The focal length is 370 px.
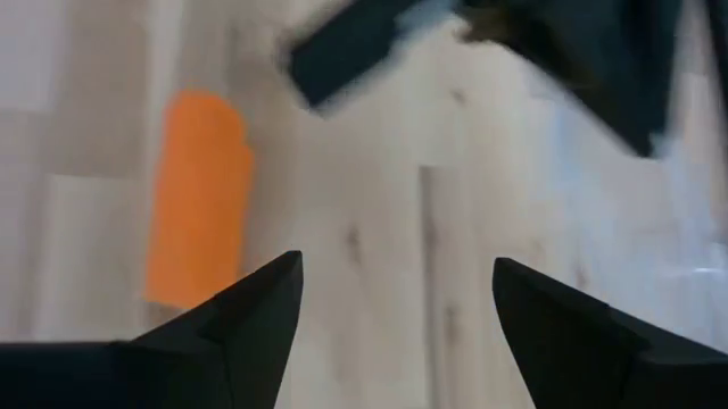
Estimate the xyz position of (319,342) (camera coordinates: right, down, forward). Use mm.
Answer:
(-29, 84, 225)

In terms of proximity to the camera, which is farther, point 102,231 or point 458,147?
point 458,147

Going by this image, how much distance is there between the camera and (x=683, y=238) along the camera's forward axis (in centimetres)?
33.8

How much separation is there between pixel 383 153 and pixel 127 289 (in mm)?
174

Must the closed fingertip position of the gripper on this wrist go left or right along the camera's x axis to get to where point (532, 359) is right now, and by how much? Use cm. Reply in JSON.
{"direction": "right", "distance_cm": 2.8}

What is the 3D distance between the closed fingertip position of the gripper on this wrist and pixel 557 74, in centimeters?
8.8

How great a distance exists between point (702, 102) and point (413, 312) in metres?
0.385

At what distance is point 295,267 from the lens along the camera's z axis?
0.311ft

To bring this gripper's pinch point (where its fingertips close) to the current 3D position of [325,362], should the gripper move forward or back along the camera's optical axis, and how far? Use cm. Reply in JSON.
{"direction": "forward", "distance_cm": 11.5}

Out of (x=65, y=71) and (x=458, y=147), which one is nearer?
(x=65, y=71)

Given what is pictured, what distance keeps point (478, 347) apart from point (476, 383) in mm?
24

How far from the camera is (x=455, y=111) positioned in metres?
0.281

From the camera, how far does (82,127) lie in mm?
204

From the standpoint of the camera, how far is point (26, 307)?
0.603 feet

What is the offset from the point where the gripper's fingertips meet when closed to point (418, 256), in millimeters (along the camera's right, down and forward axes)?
(25, 16, 145)

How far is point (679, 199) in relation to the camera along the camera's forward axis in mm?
345

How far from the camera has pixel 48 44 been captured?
204 mm

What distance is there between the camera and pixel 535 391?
0.084 metres

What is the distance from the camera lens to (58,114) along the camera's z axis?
0.201m

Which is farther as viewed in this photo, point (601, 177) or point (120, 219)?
point (601, 177)

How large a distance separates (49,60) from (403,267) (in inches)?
9.48

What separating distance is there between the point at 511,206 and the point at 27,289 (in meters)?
0.304

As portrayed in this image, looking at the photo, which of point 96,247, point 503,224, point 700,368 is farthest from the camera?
point 503,224

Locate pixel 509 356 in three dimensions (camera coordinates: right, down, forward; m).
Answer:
(0.103, 0.109, 0.264)

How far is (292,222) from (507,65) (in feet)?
0.721

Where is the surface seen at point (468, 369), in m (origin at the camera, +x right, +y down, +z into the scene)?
(0.071, 0.113, 0.252)

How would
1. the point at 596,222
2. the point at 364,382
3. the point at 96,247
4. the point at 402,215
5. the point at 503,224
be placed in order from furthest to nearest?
the point at 596,222, the point at 503,224, the point at 402,215, the point at 364,382, the point at 96,247
